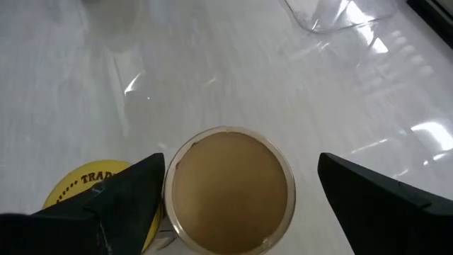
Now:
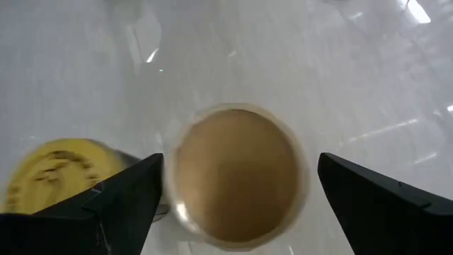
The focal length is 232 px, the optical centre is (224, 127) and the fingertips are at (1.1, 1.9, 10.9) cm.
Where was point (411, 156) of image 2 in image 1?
[389, 171]
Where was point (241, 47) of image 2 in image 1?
[230, 75]
